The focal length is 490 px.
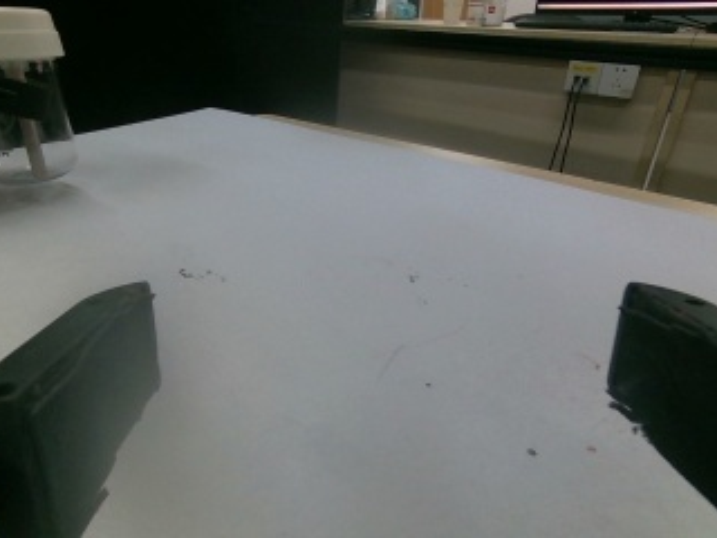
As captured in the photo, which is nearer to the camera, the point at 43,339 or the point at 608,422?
the point at 43,339

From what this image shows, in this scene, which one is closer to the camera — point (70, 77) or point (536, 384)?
point (536, 384)

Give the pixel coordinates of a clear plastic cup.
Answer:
(10, 140)

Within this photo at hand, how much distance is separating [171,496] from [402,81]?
1.62 m

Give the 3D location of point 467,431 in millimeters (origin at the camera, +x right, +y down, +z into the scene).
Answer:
(40, 61, 183)

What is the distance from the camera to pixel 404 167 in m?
0.46

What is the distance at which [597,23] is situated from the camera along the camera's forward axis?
127.5 cm

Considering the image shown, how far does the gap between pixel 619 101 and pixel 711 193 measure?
337 mm

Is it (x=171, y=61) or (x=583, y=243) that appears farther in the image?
(x=171, y=61)

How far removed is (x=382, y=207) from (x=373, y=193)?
0.03 metres

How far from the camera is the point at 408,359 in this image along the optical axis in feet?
0.71

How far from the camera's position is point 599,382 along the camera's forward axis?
20.9 centimetres

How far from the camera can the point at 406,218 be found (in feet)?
1.17

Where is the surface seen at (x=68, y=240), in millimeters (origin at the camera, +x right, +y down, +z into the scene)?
(-191, -18, 311)

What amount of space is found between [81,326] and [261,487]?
0.11 m

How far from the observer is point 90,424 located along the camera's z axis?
67 millimetres

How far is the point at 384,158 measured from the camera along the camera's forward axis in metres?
0.48

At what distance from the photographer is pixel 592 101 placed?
4.447 feet
